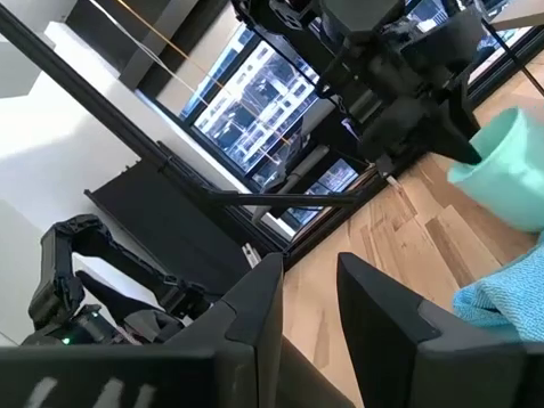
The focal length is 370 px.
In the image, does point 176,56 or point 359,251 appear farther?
point 176,56

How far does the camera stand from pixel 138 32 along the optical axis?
348.2 centimetres

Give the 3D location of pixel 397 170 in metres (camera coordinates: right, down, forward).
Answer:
(0.244, -0.065, 0.716)

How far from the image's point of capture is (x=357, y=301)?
0.085m

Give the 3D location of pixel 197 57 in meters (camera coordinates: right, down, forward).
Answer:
(-0.702, -1.390, 3.512)

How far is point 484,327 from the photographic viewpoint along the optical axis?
272 millimetres

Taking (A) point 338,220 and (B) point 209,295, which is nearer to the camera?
(A) point 338,220

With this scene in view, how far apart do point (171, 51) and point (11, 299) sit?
101.15 inches

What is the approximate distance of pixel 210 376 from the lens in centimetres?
3.5

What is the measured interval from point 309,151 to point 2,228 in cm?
282.0

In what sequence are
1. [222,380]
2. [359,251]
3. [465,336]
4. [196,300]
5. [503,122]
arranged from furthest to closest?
[196,300] > [359,251] > [503,122] > [465,336] > [222,380]

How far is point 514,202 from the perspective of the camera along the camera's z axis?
32.2 cm

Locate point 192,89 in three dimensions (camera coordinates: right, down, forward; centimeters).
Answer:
(-77.0, -110.7, 358.3)

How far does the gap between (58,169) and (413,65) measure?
3.703m

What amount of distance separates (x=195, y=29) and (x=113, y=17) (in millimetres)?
777

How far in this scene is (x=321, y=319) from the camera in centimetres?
54.9

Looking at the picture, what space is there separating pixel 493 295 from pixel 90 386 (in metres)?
0.271

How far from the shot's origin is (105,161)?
3.757m

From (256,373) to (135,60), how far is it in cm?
396.1

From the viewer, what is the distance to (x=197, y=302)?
3.067ft

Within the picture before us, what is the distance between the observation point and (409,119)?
0.336 metres

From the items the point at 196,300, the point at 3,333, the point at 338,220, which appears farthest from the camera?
the point at 3,333

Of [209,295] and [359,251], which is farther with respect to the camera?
[209,295]
